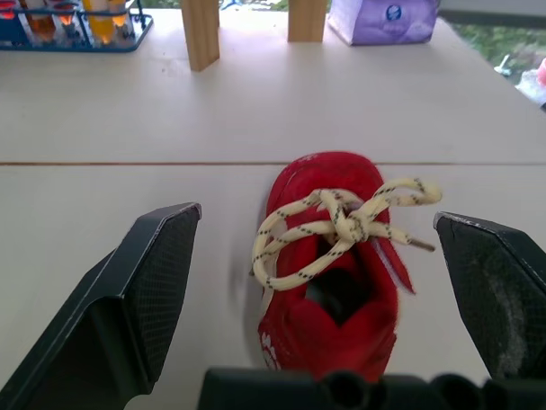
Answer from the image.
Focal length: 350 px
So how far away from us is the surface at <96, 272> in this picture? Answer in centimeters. approx. 6.3 cm
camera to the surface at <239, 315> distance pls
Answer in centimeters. approx. 16.6 cm
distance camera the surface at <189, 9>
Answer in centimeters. approx. 33.5 cm
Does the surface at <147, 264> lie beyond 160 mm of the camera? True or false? false
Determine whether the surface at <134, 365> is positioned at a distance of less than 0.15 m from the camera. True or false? true
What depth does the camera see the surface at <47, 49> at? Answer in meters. approx. 0.401 m
